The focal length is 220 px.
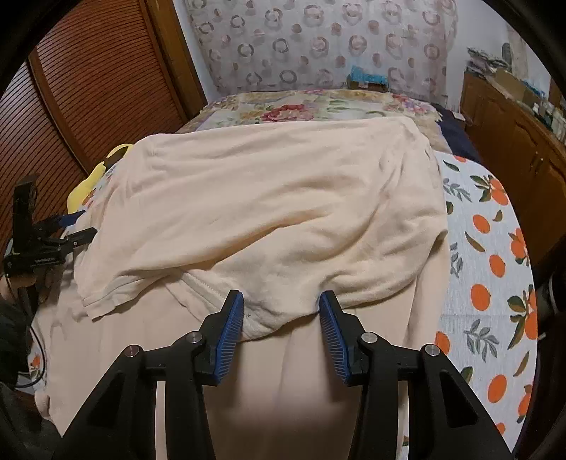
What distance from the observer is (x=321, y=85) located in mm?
1581

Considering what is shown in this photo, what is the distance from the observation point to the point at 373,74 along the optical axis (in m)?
1.342

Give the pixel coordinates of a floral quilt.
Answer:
(311, 106)

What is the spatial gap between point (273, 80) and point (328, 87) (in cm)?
51.0

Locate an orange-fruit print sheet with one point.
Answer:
(495, 265)

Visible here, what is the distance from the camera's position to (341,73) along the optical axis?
1.433 meters

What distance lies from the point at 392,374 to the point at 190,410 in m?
0.063

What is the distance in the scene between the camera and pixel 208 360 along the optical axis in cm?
6.7

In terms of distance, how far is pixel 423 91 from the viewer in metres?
1.270

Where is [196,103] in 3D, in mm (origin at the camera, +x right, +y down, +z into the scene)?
(-551, -905, 1154)

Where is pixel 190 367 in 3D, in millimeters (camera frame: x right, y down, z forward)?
(-30, 42, 60)

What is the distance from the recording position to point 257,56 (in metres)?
1.455

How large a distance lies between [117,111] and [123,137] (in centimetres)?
14.2

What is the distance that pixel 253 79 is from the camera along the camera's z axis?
1.667 m

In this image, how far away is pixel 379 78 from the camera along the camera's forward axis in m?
1.345
